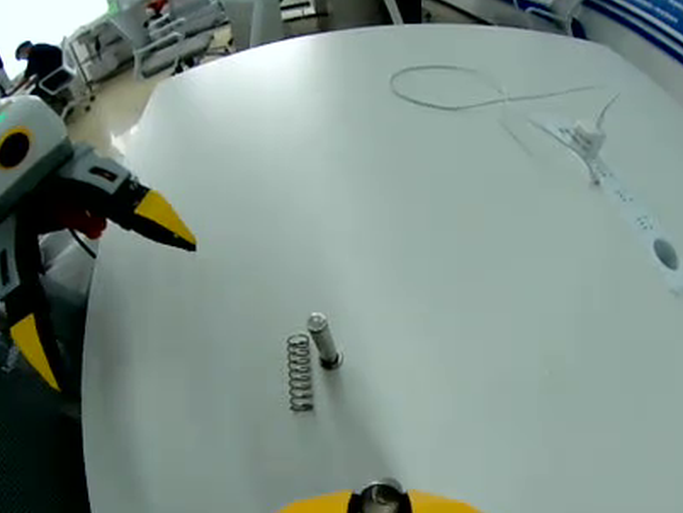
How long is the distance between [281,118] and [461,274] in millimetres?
313

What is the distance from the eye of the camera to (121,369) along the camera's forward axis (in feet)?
0.836

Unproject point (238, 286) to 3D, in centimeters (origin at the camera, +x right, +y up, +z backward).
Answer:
(-8.6, -2.2, -28.9)

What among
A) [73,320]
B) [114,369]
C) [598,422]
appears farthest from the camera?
[73,320]

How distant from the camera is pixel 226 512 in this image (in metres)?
0.183

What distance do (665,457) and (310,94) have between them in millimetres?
579

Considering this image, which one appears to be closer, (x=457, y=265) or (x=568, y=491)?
(x=568, y=491)

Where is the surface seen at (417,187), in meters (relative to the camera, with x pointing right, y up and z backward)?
(0.071, 0.068, -0.337)

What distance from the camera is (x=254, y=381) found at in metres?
0.238

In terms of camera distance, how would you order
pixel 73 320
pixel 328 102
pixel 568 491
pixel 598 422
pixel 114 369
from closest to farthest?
pixel 568 491 < pixel 598 422 < pixel 114 369 < pixel 73 320 < pixel 328 102

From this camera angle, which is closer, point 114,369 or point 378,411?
point 378,411

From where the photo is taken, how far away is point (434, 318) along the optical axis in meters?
0.253

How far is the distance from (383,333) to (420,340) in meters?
0.027

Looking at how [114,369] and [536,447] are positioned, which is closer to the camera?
[536,447]

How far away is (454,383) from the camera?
0.222 meters

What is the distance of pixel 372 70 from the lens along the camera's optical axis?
0.513m

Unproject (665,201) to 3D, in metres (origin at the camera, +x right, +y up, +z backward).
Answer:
(0.406, 0.098, -0.318)

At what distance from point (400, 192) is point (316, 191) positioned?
0.080m

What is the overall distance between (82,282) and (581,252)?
1.678ft

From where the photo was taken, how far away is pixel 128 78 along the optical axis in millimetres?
3000

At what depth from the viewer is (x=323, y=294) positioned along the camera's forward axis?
0.275m

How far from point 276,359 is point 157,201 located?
13.8 centimetres

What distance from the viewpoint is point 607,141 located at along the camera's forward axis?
388mm
